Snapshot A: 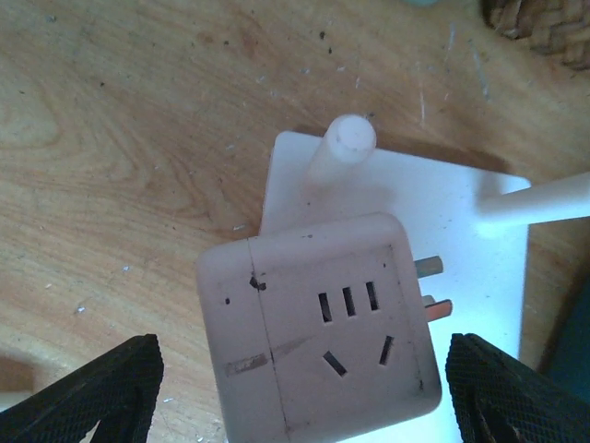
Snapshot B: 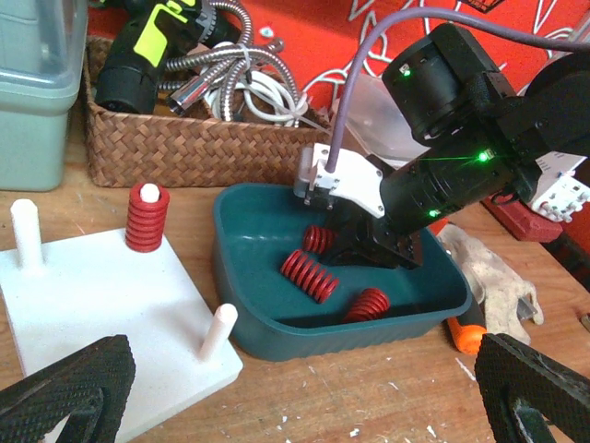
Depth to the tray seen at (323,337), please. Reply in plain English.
It's about 25.9cm away.
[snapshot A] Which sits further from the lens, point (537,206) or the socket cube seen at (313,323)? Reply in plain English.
Probably point (537,206).
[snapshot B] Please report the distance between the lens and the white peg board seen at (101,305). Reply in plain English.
25.7cm, roughly.
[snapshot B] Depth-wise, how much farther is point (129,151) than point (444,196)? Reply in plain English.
It's 6.0cm farther away.
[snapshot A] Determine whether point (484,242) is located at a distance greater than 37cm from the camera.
no
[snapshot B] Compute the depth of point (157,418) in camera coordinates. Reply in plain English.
It's about 22.4cm away.
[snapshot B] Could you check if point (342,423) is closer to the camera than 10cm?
no
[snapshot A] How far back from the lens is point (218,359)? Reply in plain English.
That's 8.6cm.
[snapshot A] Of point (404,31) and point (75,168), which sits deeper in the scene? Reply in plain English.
point (404,31)
